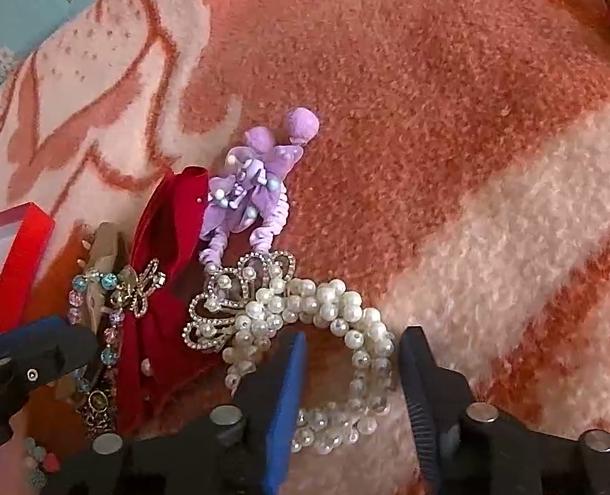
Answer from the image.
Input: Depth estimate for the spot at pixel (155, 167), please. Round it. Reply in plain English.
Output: 11 inches, roughly.
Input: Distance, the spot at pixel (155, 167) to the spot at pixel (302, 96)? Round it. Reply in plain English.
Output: It comes to 5 inches.
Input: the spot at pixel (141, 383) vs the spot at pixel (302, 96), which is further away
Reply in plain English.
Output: The spot at pixel (302, 96).
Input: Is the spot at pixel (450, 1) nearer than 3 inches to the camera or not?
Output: no
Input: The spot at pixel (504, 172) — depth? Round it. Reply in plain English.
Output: I'd say 5 inches.
